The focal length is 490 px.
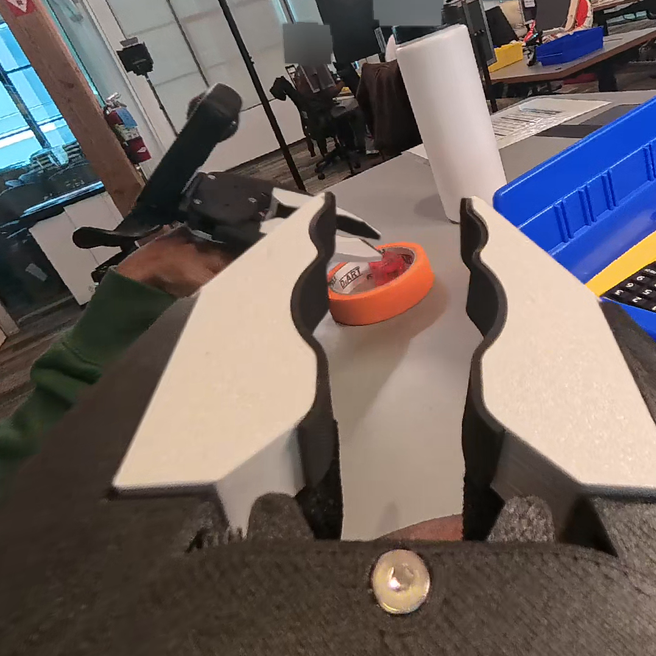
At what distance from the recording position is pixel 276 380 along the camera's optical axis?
0.082 m

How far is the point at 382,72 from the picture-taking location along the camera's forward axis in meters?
2.425

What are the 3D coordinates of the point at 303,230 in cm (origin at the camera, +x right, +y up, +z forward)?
(-0.5, 2.4, 11.4)

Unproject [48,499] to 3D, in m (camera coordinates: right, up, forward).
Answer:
(-0.033, -0.020, 0.071)

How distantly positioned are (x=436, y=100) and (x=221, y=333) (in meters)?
0.413

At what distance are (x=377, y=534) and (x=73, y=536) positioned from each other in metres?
0.199

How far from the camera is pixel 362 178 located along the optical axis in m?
0.797

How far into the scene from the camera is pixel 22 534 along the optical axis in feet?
0.226

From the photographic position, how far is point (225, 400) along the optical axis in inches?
3.15

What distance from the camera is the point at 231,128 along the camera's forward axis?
33.9cm

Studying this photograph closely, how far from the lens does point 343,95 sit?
4.087 metres

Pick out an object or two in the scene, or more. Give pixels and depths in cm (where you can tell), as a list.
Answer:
- white upright cylinder [450,115]: 42.6 cm
- green sleeve [70,356]: 40.2 cm
- cube [382,268]

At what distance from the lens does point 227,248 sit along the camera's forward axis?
0.401 meters
